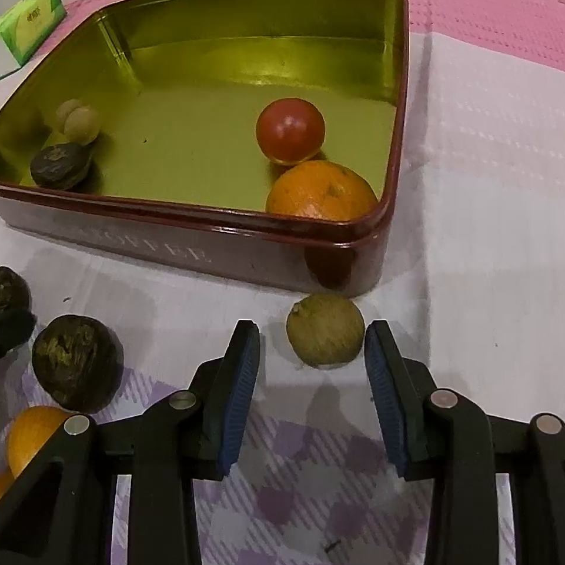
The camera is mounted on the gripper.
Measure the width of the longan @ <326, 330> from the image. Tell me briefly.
2.6 centimeters
